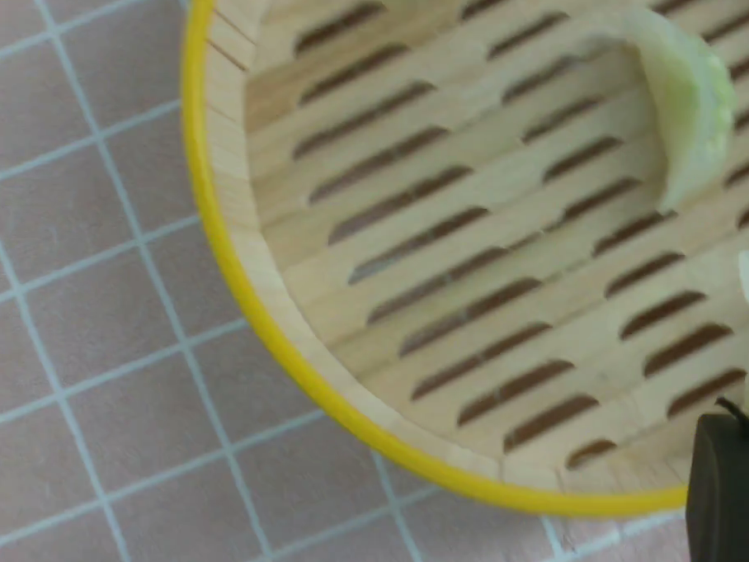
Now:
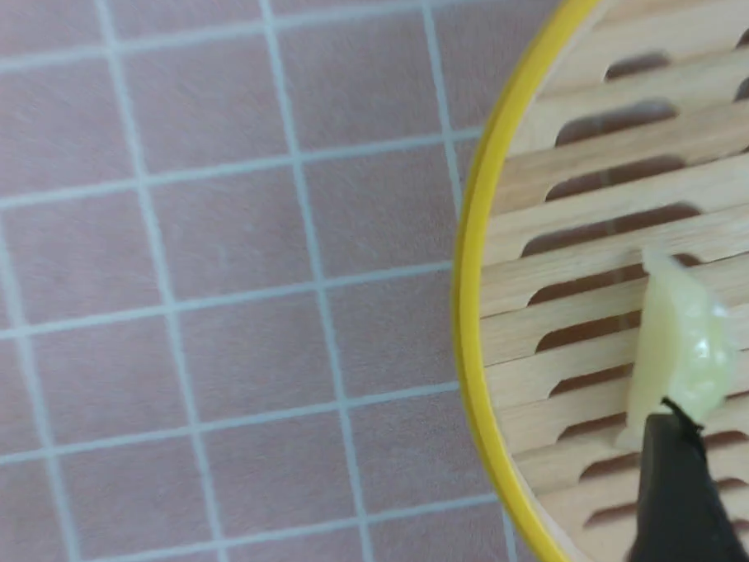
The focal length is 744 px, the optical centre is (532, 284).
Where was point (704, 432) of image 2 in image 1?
[498, 286]
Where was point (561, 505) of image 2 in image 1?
[385, 382]
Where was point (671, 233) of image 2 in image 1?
[413, 110]
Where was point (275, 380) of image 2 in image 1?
[119, 341]
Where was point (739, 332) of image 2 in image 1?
[500, 186]
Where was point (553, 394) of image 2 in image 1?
[351, 282]
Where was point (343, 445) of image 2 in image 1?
[195, 385]
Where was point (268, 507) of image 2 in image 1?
[142, 458]
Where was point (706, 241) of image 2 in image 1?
[446, 111]
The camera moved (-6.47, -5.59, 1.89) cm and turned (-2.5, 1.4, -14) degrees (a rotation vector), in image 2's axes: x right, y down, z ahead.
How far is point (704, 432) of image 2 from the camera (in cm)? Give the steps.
In image 1: (498, 286)
Lens distortion: small
Corrected for the turn = (498, 286) rotated by (2.5, -1.4, 14) degrees = (484, 243)
Parallax in x = 484 - 704 = -220 px
Pixels from centre = 484 - 532 = -48 px
Depth = (focal length * move right - pixels from centre * move ahead) / parallax = (744 * (-6.47) - (-48) * 1.89) / (-220) = (-4813.68 - (-90.72)) / (-220) = -4722.96 / (-220) = 21.5 cm
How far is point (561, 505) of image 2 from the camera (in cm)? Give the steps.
In image 1: (385, 382)
Lens distortion: small
Corrected for the turn = (385, 382) rotated by (2.5, -1.4, 14) degrees = (351, 309)
Parallax in x = 351 - 561 = -210 px
Pixels from centre = 351 - 532 = -181 px
Depth = (focal length * move right - pixels from centre * move ahead) / parallax = (744 * (-6.47) - (-181) * 1.89) / (-210) = (-4813.68 - (-342.09)) / (-210) = -4471.59 / (-210) = 21.3 cm
